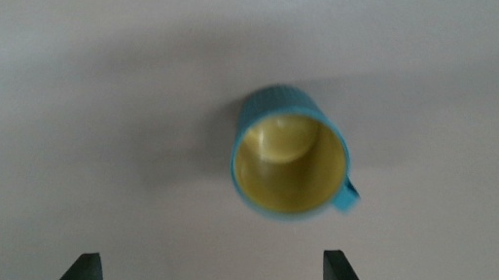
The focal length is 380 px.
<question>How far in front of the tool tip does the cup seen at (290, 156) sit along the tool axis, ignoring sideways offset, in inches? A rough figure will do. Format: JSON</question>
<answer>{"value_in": 8}</answer>
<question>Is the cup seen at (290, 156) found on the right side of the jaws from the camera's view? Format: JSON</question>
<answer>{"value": true}</answer>
